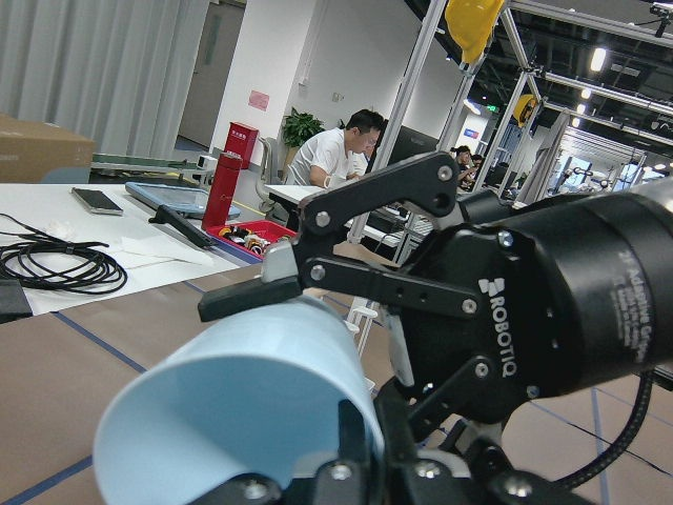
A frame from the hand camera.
Find the depth of the surface at (61, 304). Give it in millimeters. A rough figure will do. -> 799mm
How far does the surface at (306, 230) lie from the point of view of this shot, in millimeters? A rough figure will do. -> 176mm
farther from camera: the surface at (92, 308) or the surface at (459, 407)? -> the surface at (92, 308)
Relative to the camera, is the surface at (615, 309) farther off than the surface at (167, 316)? -> no
